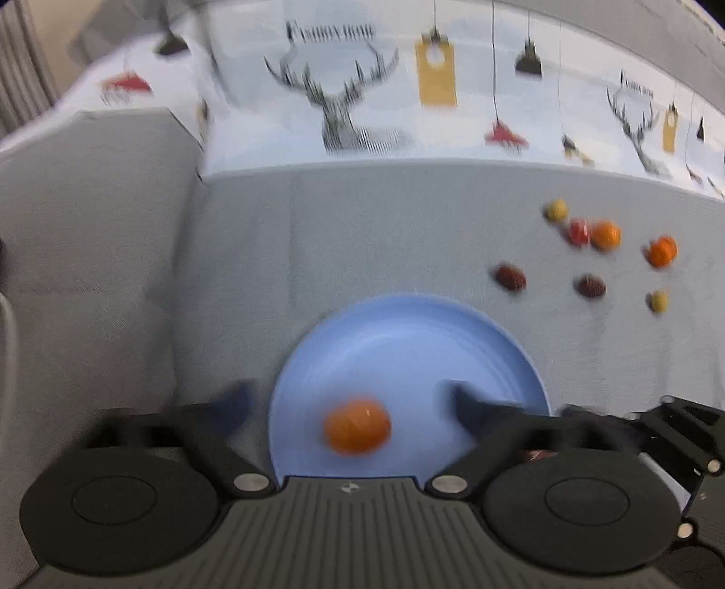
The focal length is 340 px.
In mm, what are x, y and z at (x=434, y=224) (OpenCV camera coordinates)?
(84, -82, 337)

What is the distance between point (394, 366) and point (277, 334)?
0.097m

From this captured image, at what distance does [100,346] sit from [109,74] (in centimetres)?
33.7

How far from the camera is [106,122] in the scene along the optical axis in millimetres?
213

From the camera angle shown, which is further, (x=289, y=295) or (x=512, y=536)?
(x=289, y=295)

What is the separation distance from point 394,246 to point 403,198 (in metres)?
0.073

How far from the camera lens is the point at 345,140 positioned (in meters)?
0.414

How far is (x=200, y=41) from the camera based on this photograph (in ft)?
1.095

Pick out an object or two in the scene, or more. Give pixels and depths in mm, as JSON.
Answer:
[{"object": "orange wrapped fruit", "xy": [357, 426], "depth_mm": 199}, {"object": "blue plate", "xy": [408, 335], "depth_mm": 257}]

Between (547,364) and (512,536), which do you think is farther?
(547,364)

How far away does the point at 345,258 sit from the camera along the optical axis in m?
0.310

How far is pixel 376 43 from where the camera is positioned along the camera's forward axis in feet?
1.238

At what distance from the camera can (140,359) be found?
6.90 inches

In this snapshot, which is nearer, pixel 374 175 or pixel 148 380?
pixel 148 380

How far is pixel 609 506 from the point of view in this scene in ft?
0.138

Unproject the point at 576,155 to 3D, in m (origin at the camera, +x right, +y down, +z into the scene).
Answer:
(0.366, -0.243, 0.425)

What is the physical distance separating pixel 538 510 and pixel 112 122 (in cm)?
36.9

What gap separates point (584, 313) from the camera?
27.8 cm
